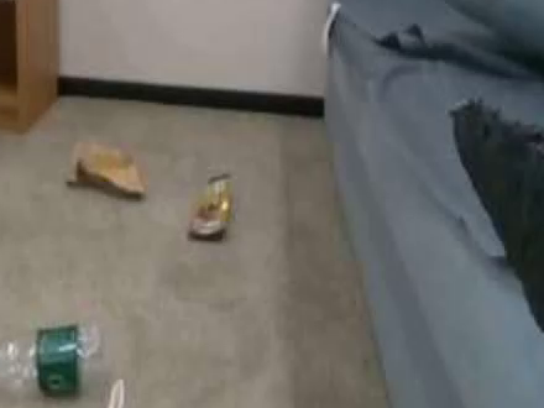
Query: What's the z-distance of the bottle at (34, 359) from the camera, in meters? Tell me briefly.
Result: Around 0.82 m.
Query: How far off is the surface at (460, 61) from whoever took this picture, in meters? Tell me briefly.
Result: The depth is 0.95 m.
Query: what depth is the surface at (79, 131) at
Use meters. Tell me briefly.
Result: Roughly 1.58 m from the viewpoint.
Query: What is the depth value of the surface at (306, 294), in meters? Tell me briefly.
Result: Close to 1.10 m.
